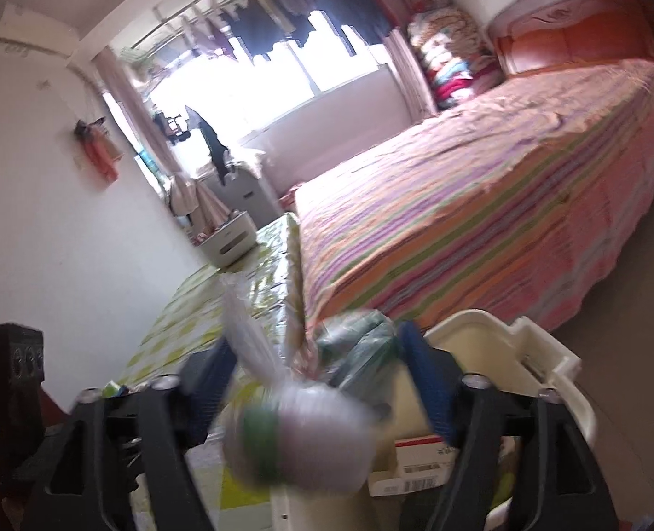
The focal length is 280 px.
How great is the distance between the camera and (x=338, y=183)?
42.73 inches

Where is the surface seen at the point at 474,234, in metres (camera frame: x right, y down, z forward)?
(0.226, -0.046, 0.390)

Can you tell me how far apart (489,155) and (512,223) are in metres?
0.206

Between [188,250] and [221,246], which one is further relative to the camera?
[188,250]

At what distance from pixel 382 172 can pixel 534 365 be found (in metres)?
0.801

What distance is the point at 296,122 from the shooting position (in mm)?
2585

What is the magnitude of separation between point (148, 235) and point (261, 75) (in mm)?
2059

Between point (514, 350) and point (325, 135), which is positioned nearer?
point (514, 350)

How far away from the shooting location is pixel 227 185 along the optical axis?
2.095m

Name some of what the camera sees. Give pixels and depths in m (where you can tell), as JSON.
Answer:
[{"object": "cream bin", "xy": [548, 359], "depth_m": 0.147}, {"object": "window", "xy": [272, 78]}]

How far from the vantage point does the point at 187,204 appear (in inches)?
69.01

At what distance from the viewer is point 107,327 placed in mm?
808

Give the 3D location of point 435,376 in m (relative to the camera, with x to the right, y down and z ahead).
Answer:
(0.034, 0.035, 0.080)

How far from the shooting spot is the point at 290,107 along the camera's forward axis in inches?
100.26

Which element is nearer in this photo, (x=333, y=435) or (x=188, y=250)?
(x=333, y=435)

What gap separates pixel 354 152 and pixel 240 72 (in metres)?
1.476

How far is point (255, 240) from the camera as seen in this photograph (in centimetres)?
93.7

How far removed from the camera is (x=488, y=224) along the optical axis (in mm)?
387
